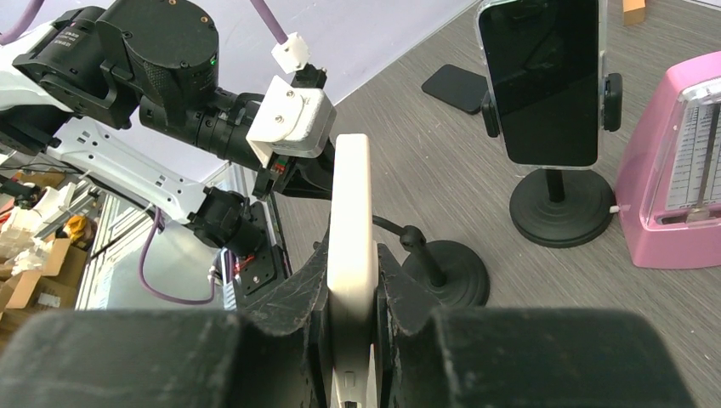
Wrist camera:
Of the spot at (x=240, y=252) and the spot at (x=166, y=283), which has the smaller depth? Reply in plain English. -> Of the two, the spot at (x=240, y=252) and the spot at (x=166, y=283), the one nearest the camera is the spot at (x=240, y=252).
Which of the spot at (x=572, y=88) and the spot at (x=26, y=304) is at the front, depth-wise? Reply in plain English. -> The spot at (x=572, y=88) and the spot at (x=26, y=304) differ in depth, and the closer of them is the spot at (x=572, y=88).
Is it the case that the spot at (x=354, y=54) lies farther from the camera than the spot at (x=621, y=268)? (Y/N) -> Y
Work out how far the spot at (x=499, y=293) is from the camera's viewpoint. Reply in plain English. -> The image puts the spot at (x=499, y=293) at a depth of 42.8 cm.
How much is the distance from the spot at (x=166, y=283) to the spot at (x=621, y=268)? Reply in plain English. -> The distance of the spot at (x=166, y=283) from the spot at (x=621, y=268) is about 79.1 cm.
